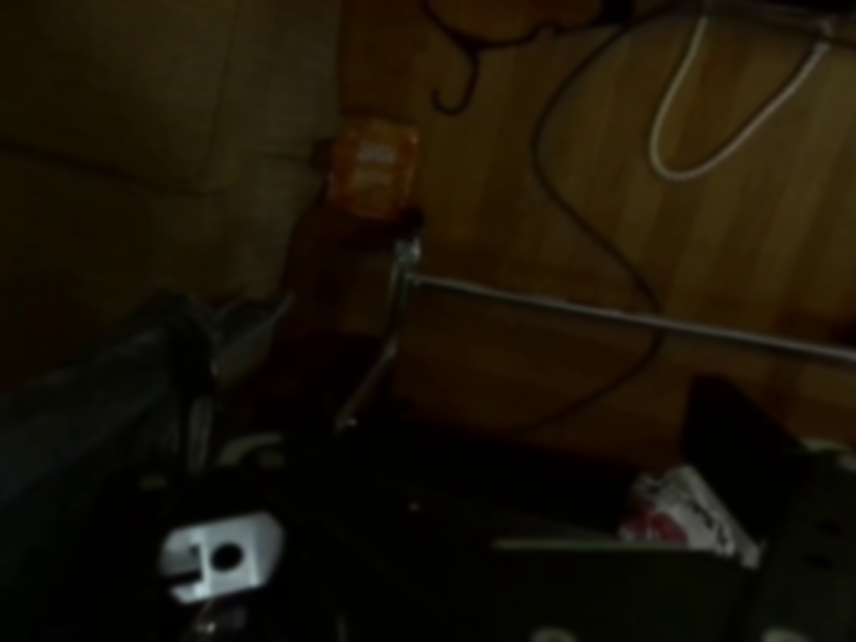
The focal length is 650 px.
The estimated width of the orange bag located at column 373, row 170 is 12.9 cm.
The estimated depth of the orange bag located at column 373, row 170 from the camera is 101.3 cm.
